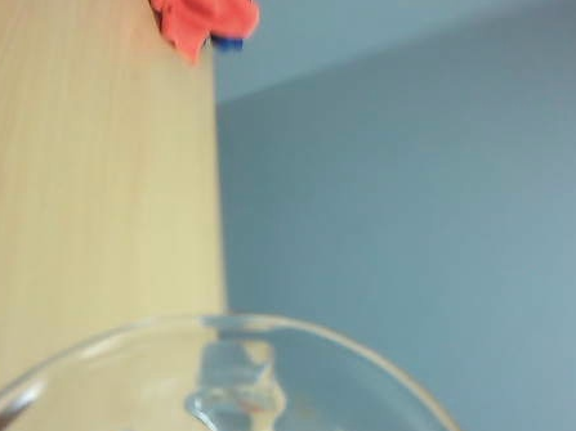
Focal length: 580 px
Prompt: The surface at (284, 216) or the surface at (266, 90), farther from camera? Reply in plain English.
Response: Of the surface at (284, 216) and the surface at (266, 90), the camera is farther from the surface at (266, 90).

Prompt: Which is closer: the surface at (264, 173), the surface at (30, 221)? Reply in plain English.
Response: Of the surface at (264, 173) and the surface at (30, 221), the shallower in depth is the surface at (30, 221).

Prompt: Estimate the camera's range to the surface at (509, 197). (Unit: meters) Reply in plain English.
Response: Measured from the camera, the surface at (509, 197) is 1.82 m away.

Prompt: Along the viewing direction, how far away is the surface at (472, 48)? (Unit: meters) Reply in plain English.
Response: Seen from the camera, the surface at (472, 48) lies at a depth of 2.20 m.

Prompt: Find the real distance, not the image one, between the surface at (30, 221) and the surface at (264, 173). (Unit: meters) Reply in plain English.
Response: The vector from the surface at (30, 221) to the surface at (264, 173) has a length of 1.86 m.

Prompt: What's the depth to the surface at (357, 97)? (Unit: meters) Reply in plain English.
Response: The camera is separated from the surface at (357, 97) by 2.31 m.

